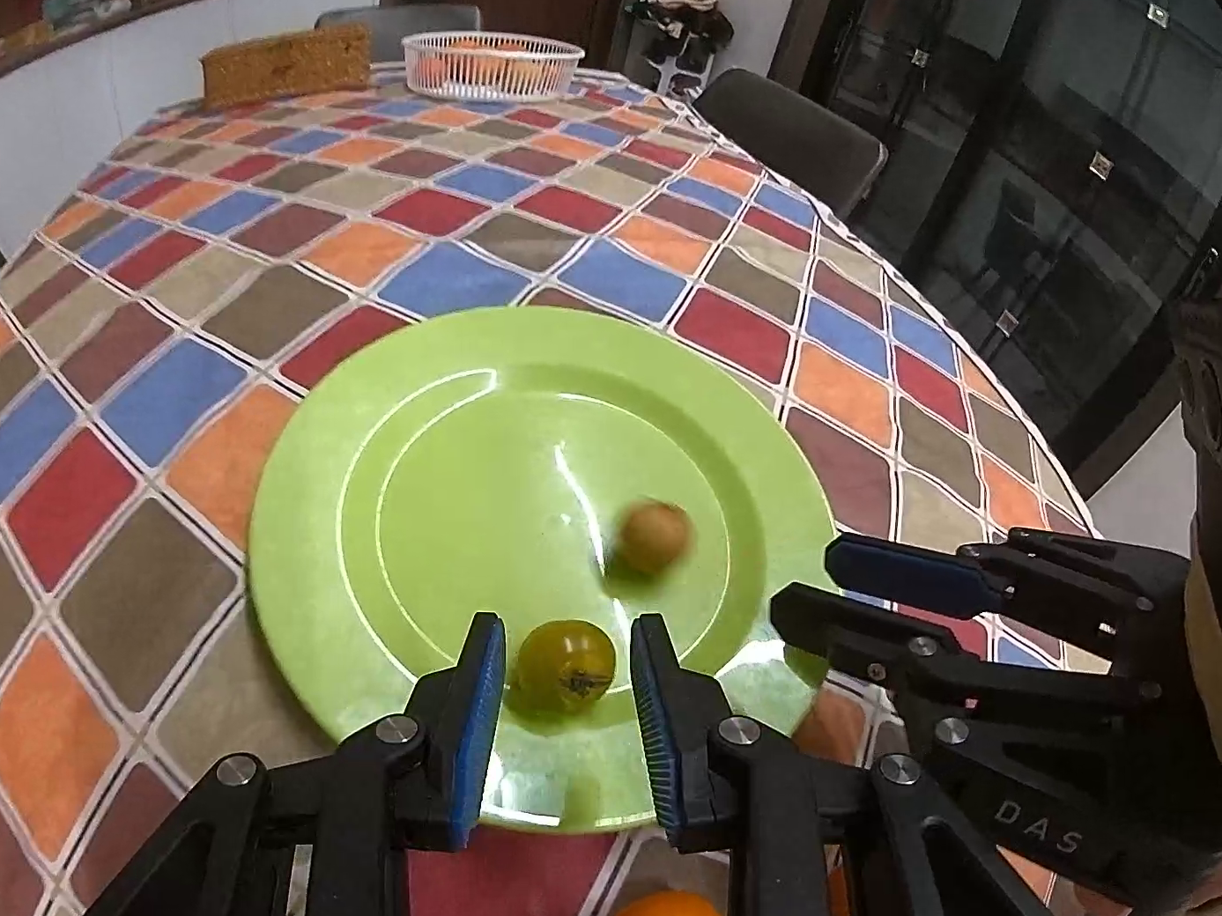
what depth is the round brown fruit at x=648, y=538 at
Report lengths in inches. 7.1 inches
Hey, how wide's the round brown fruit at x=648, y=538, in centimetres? 2.6 centimetres
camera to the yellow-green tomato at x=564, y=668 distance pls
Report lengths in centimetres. 14.3 centimetres
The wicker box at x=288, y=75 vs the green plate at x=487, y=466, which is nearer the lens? the green plate
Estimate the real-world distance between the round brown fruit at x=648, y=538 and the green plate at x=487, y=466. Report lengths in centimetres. 7.0 centimetres
